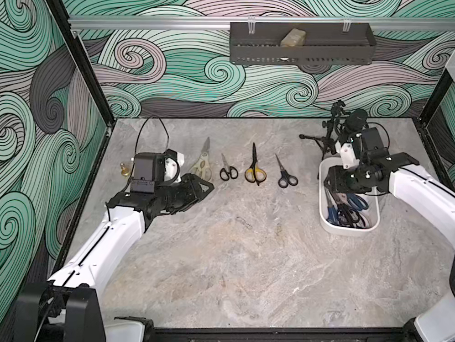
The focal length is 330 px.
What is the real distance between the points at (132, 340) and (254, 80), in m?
0.83
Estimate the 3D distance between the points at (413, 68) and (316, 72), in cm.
32.2
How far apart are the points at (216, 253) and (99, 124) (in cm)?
67.3
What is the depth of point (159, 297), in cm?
83.5
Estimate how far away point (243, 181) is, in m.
1.06
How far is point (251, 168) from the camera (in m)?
1.08
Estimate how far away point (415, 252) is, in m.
0.91
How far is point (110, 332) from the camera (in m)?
0.53
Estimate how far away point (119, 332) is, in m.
0.56
